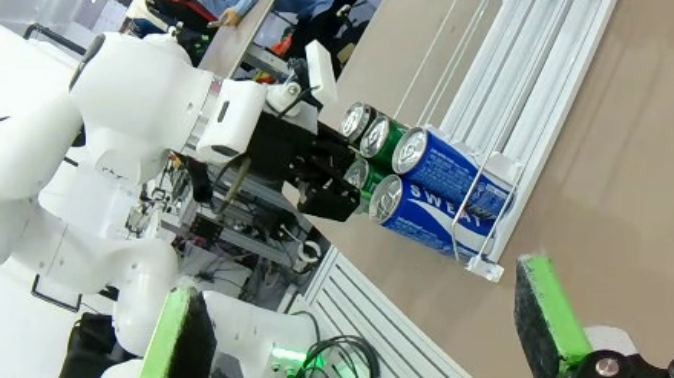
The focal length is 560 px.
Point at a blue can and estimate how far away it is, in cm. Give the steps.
Location: (423, 158)
Opposite edges: (442, 195), (464, 155)
Size in pixels = sqrt((464 - 442)**2 + (195 - 155)**2) = 46 px
Actual size ~ 4.6 cm
Depth = focal length * actual size / size in pixels = 560 * 4.6 / 46 = 56.0 cm
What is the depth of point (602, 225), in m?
0.495
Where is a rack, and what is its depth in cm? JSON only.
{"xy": [504, 92], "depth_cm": 70.3}
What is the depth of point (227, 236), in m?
2.708
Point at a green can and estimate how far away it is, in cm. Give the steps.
Location: (379, 143)
Opposite edges: (372, 163), (393, 120)
Size in pixels = sqrt((393 - 372)**2 + (163 - 120)**2) = 48 px
Actual size ~ 5.3 cm
Depth = focal length * actual size / size in pixels = 560 * 5.3 / 48 = 61.8 cm
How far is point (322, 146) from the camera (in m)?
0.602
